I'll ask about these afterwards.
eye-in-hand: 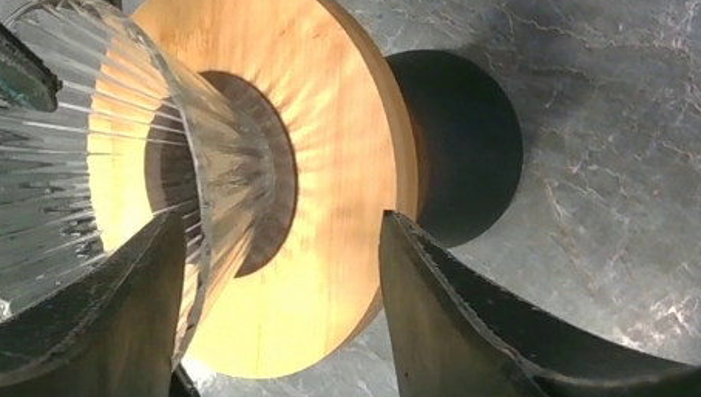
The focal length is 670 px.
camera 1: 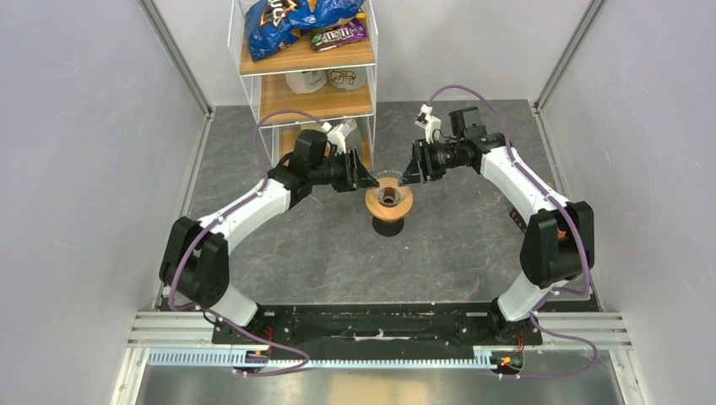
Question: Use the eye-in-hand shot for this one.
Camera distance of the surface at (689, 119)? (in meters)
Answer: 0.256

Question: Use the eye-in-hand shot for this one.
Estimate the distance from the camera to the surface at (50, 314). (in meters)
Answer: 0.088

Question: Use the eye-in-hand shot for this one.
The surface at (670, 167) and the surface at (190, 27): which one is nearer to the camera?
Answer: surface at (190, 27)

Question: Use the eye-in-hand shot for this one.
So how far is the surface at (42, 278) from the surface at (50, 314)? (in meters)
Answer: 0.115

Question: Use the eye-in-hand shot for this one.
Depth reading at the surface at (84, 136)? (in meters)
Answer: 0.195

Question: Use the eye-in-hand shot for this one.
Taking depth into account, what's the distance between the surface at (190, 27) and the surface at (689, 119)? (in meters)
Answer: 0.186

